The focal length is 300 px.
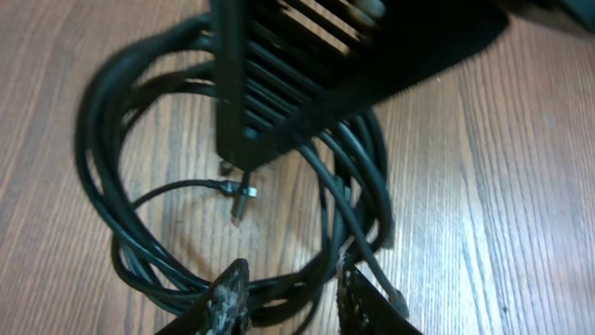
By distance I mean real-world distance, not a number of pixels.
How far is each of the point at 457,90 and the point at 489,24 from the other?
28.3 centimetres

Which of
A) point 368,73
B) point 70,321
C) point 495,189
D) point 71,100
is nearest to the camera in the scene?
point 368,73

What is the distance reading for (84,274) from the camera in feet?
0.743

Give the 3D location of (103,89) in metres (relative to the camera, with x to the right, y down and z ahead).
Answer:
(-0.064, -0.026, 0.098)

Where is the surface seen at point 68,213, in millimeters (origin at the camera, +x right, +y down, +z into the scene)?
(-182, 36, 236)

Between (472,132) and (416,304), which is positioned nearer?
(416,304)

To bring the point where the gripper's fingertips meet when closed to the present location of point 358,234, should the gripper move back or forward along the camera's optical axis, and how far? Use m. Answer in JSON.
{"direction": "forward", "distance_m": 0.019}

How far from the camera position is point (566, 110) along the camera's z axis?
310 mm

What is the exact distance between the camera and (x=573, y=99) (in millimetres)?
315

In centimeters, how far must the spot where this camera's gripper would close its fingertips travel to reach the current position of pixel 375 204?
3.8

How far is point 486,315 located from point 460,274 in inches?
1.52

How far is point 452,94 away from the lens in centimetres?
30.0

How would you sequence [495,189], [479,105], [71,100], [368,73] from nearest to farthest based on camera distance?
1. [368,73]
2. [71,100]
3. [495,189]
4. [479,105]

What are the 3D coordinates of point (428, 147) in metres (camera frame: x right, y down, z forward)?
(0.122, -0.019, 0.283)

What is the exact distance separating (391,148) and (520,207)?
0.432 ft

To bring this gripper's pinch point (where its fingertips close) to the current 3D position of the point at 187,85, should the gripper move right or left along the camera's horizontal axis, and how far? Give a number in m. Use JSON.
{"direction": "left", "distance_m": 0.036}

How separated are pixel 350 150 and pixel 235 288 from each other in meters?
0.053

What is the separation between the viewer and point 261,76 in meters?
0.079

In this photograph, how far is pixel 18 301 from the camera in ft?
0.717

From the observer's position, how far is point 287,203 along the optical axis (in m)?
0.256

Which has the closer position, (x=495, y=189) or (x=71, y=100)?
(x=71, y=100)

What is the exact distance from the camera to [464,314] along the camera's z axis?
249mm

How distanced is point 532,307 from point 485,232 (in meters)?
0.071

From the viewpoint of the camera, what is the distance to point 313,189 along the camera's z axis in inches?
10.28

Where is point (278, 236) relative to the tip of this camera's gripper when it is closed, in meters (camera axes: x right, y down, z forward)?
(-0.016, 0.023, 0.153)

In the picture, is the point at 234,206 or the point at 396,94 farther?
the point at 234,206

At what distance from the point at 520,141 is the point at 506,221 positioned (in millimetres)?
83
